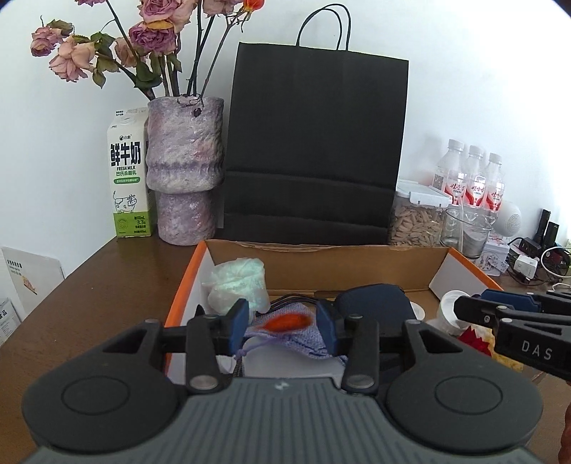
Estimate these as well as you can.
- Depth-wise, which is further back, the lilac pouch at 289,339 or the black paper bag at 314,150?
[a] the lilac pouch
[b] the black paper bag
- [b]
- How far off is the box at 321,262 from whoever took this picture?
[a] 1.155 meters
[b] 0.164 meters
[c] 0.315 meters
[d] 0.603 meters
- [c]
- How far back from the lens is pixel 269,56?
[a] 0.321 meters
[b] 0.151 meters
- [a]
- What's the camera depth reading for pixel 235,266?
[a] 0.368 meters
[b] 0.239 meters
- [b]
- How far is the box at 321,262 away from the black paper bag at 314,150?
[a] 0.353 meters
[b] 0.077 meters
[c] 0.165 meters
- [c]
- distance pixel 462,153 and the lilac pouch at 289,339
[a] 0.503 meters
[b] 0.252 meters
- [a]
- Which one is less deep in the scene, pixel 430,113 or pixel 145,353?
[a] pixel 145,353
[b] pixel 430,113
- [a]
